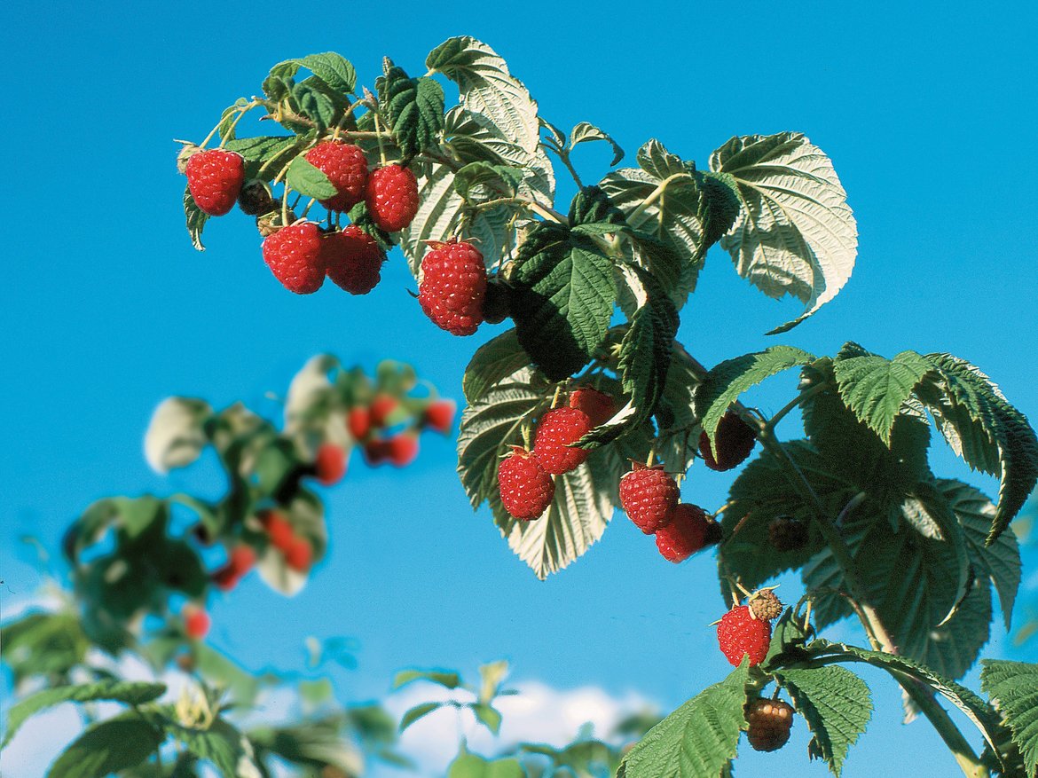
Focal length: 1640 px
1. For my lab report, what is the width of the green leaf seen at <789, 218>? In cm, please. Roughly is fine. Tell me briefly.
Looks like 4cm.
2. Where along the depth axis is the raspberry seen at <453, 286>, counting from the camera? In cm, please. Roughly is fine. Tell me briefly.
The camera is 41cm from the raspberry seen at <453, 286>.
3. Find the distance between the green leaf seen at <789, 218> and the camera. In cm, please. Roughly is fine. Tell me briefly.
The depth is 49cm.
